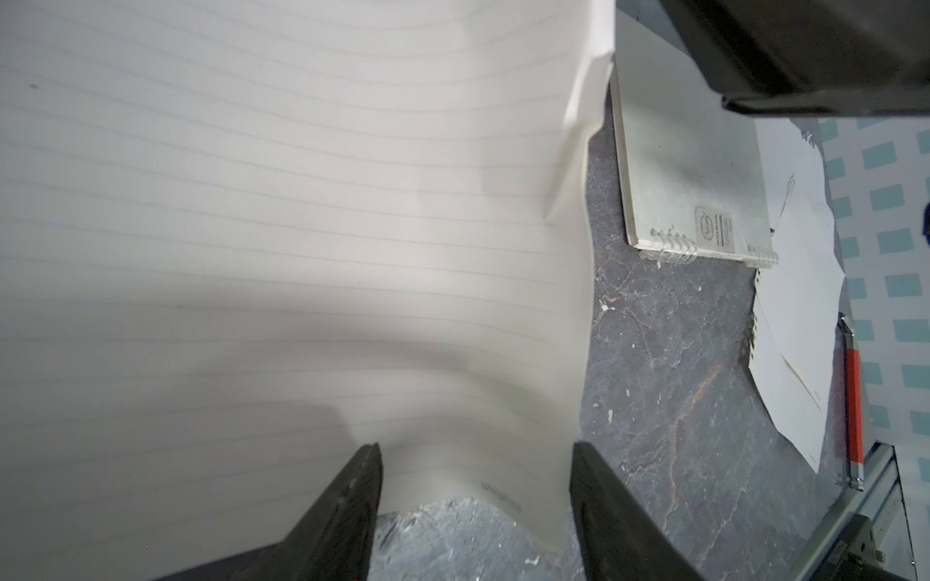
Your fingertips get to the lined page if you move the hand fifty-six millimetres left, fifty-two millimetres up and thirty-seven millimetres forward.
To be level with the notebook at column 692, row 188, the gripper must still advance one hundred seventy-eight millimetres.
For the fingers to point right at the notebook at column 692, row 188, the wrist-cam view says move up.
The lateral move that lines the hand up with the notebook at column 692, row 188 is one hundred sixty-three millimetres right.
